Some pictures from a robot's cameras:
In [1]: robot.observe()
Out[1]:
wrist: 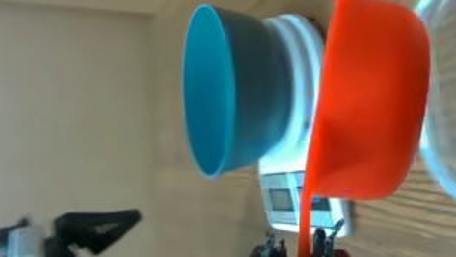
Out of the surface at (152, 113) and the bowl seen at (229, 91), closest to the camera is the bowl seen at (229, 91).
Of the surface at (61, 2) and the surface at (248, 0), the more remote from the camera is the surface at (61, 2).
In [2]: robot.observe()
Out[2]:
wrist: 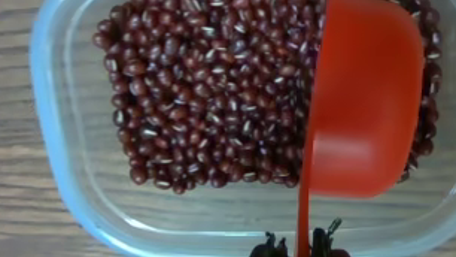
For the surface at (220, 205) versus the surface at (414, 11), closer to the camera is the surface at (414, 11).
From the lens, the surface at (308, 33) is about 19 cm away.
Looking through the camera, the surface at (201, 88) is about 21 cm away.
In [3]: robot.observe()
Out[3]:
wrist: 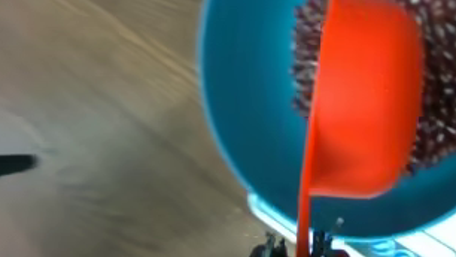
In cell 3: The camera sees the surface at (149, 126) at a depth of 45 cm.
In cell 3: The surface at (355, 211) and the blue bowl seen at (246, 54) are 11 cm apart.
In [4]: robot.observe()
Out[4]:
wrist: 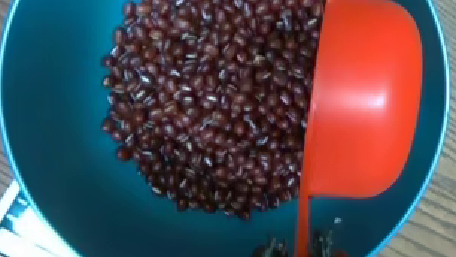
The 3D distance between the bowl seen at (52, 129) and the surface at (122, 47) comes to 5 cm.
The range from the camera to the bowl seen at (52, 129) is 21 cm.
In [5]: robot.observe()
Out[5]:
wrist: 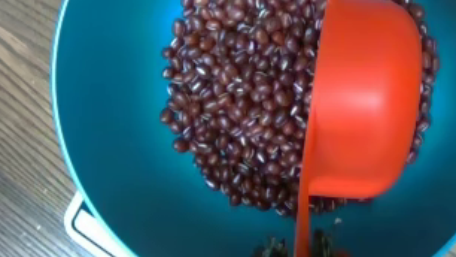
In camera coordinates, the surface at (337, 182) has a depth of 13 cm.
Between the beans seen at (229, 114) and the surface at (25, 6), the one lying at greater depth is the surface at (25, 6).
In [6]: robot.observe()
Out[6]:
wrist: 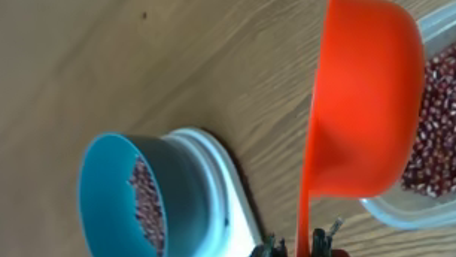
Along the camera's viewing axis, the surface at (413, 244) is 38 cm out.
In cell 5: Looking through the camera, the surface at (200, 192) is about 23 cm away.
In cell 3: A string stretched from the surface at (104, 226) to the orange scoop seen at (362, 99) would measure 42 cm.
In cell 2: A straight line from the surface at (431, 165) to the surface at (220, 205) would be 11 cm long.
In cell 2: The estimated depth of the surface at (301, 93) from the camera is 20 cm.
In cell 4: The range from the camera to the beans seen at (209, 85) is 23 cm.
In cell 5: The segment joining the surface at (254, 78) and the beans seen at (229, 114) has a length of 2 cm.
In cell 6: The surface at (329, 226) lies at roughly 44 cm from the camera.
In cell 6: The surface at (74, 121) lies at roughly 80 cm from the camera.
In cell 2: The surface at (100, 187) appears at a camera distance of 27 cm.
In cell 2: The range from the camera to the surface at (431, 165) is 23 cm.
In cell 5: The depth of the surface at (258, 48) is 22 cm.
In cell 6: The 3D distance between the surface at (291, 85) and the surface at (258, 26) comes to 7 cm.
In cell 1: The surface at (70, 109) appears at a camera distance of 116 cm.
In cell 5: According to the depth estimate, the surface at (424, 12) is 20 cm from the camera.
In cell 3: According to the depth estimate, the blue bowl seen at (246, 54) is 28 cm from the camera.
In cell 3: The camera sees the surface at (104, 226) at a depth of 50 cm.
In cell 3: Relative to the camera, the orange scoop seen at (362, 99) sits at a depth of 12 cm.
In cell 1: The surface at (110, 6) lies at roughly 111 cm from the camera.
